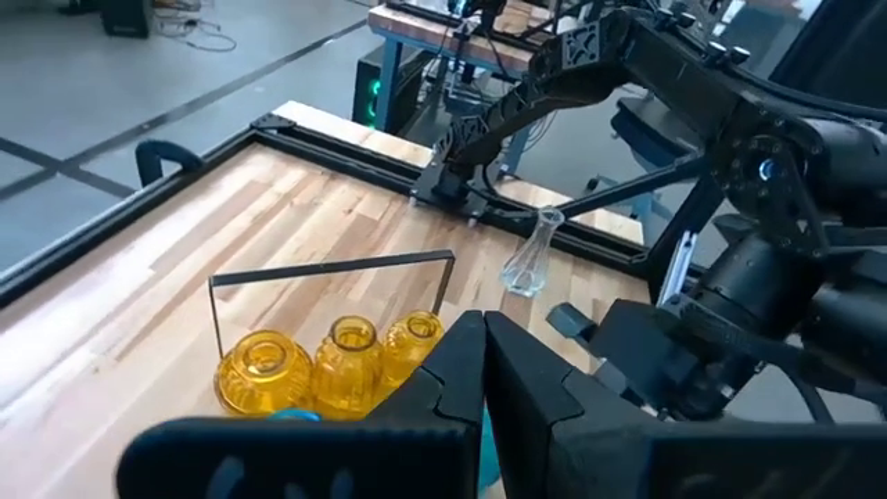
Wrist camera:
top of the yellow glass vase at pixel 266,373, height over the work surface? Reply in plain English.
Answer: Its top is 14.5 centimeters up.
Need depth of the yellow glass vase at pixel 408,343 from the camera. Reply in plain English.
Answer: About 38.5 centimeters from the camera.
